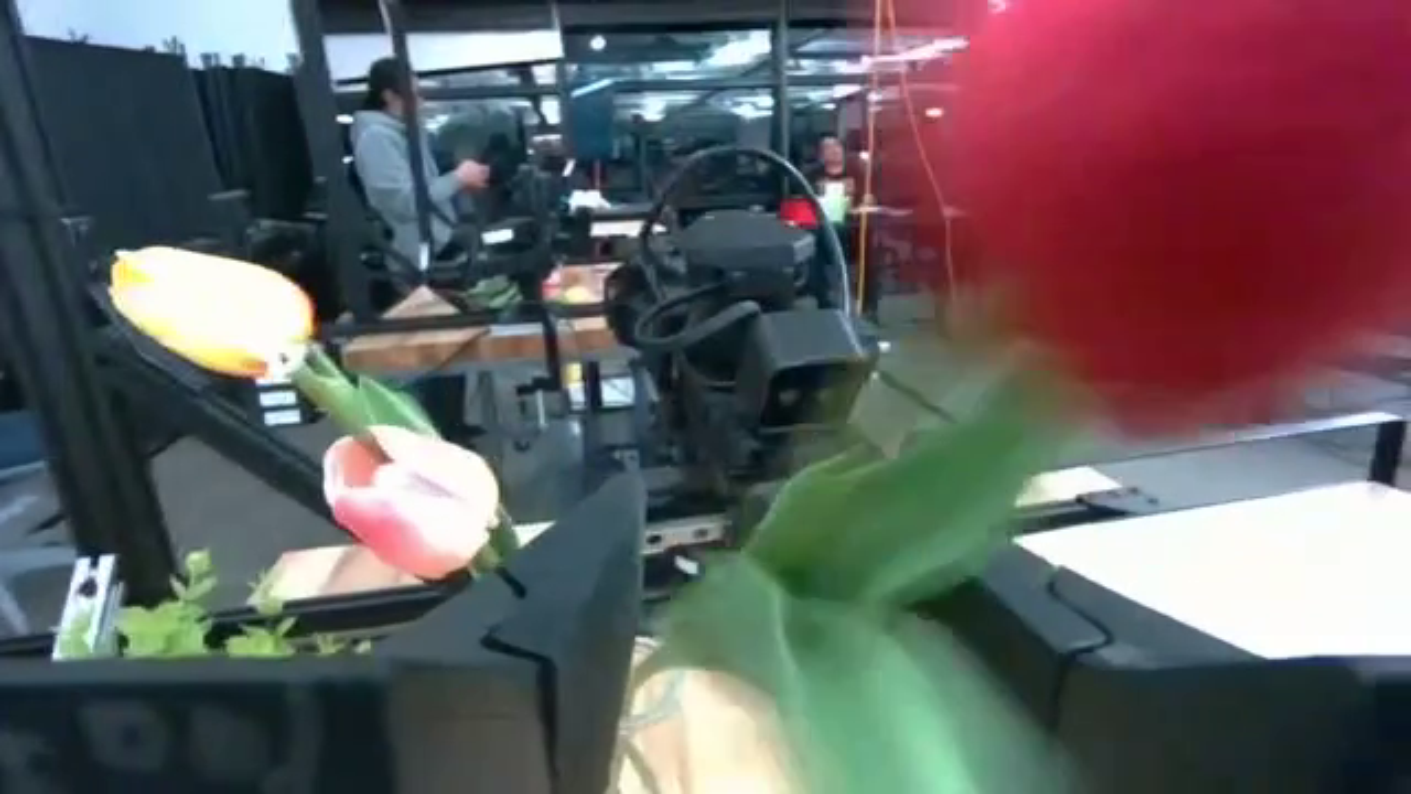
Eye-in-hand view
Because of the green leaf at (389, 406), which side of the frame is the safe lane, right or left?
Right
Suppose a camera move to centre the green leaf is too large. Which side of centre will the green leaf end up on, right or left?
Right
